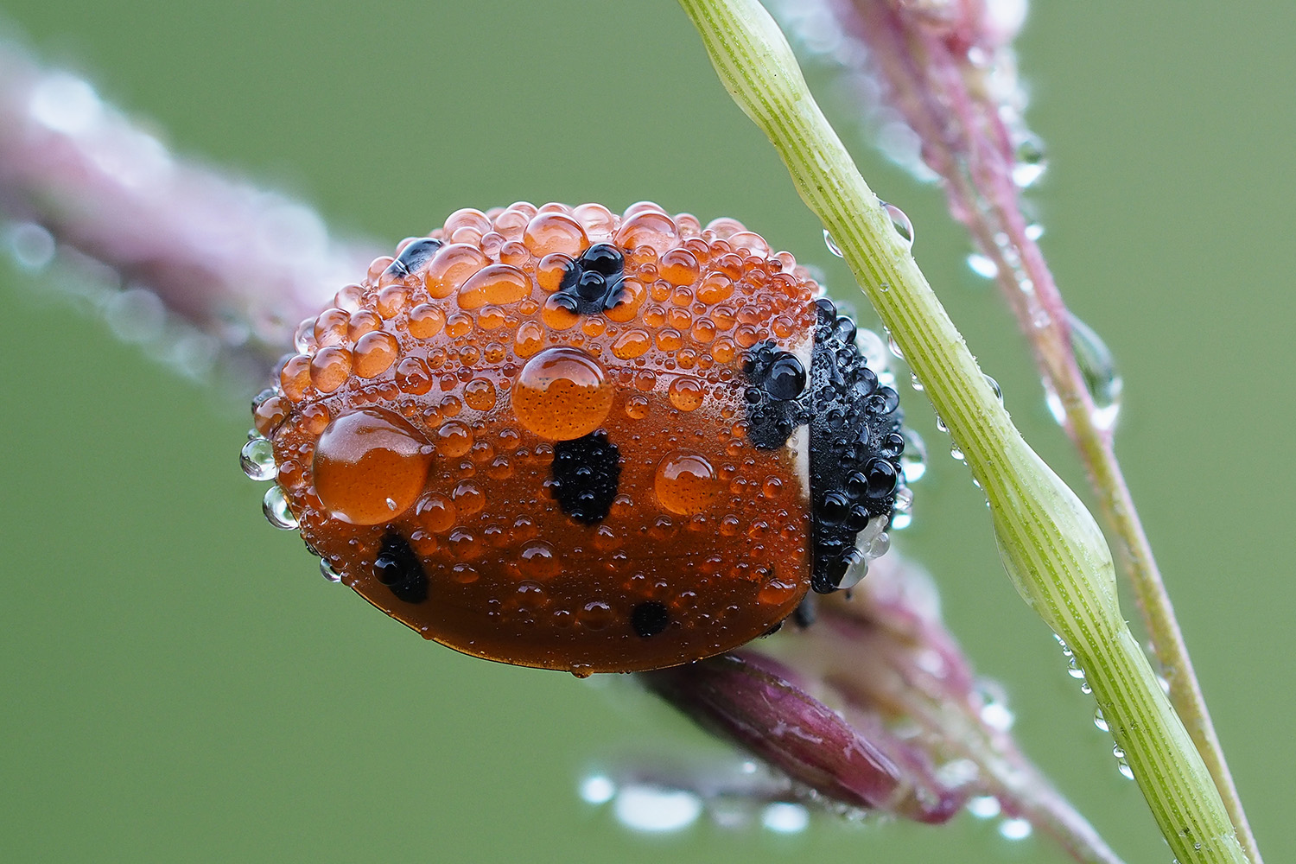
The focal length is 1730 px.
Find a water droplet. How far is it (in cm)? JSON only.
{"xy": [370, 466], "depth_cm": 1.9}
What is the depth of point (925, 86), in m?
0.021
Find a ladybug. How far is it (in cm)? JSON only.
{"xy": [581, 435], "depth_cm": 1.9}
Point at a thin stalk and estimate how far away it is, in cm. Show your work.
Location: (1031, 298)
Edge pixels: (888, 0), (1257, 861)
Span in the image = sqrt((1257 - 888)^2 + (861 - 0)^2) = 937 px
Real span: about 1.1 cm
Depth = focal length * real span / span in the image = 1730 * 1.1 / 937 = 2.0 cm
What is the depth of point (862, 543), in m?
0.020
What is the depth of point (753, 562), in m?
0.019
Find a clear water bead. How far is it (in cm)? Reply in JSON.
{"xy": [1091, 376], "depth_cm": 2.0}
